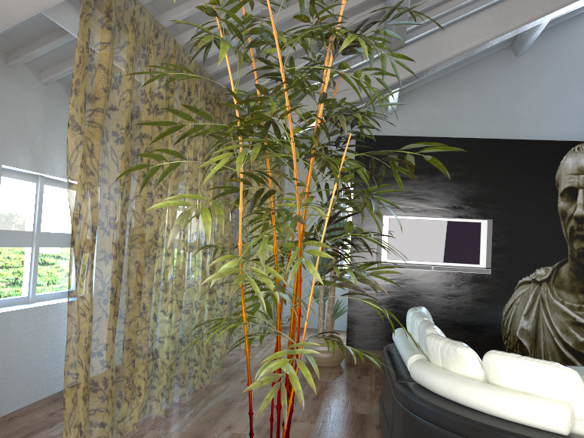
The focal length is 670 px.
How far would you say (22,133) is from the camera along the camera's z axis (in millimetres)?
4358

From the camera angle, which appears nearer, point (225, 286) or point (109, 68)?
point (109, 68)

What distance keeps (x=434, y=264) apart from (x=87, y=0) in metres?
6.13

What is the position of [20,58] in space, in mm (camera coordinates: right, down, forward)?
(-1690, -1000, 4110)

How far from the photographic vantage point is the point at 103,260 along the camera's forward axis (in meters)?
7.02

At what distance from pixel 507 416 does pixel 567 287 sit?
554 cm

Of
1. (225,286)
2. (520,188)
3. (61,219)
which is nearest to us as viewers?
(61,219)

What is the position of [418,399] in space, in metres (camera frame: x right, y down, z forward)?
(0.60, 0.86, 3.21)

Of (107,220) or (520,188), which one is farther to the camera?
(520,188)

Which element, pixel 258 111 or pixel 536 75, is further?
pixel 536 75

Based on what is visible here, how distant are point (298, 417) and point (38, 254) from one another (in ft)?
7.31

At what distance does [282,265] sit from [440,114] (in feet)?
24.3

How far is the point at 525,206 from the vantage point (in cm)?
794

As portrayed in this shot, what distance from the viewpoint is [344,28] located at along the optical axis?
2471 mm

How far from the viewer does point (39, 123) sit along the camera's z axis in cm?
456

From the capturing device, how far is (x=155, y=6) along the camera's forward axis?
4313 mm

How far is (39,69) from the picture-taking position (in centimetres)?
449

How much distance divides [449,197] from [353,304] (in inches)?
68.6

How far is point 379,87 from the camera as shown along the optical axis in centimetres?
663

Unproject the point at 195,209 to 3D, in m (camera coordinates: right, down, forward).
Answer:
(-1.72, -0.16, 11.85)

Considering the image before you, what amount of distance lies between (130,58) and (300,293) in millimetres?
10353

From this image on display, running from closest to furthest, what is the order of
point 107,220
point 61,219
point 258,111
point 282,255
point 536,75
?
1. point 258,111
2. point 282,255
3. point 61,219
4. point 107,220
5. point 536,75

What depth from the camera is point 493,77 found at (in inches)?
382
